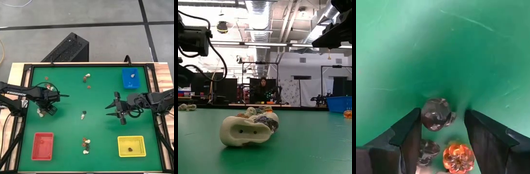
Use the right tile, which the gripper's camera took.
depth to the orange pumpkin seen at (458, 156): 11 centimetres
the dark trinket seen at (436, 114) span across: 2 centimetres
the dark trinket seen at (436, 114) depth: 9 centimetres
